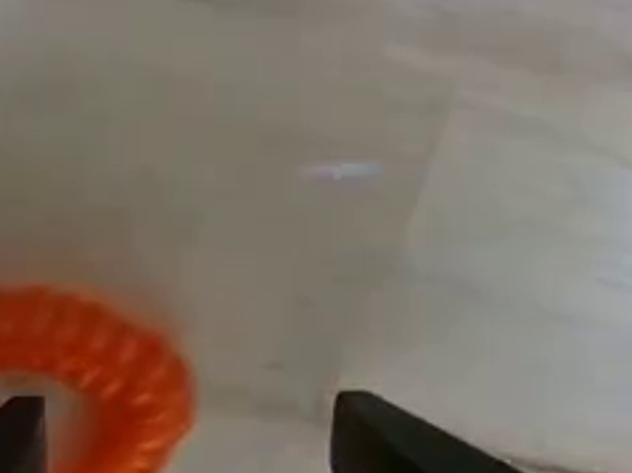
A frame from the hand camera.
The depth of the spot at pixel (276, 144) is 11.1 cm.
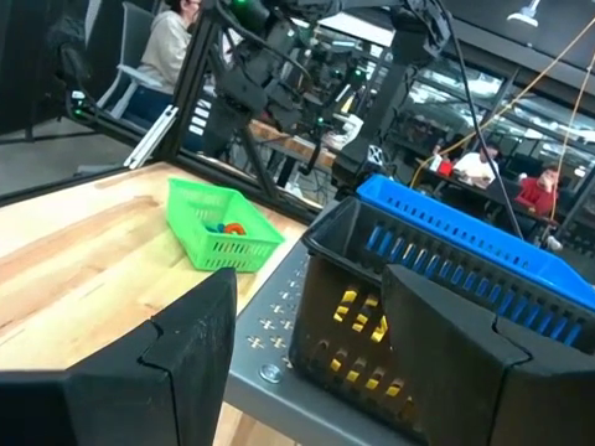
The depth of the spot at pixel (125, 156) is 70.5 cm.
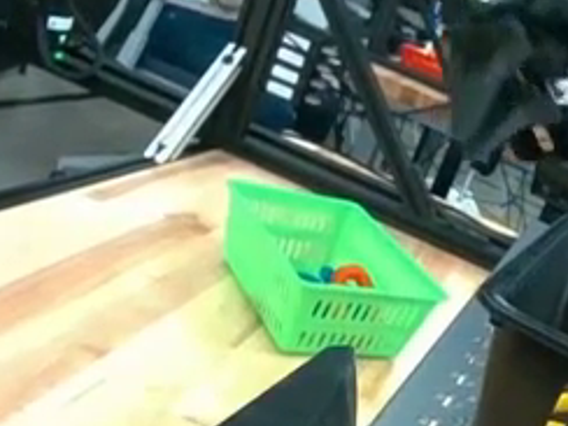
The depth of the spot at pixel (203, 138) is 81.1 cm.
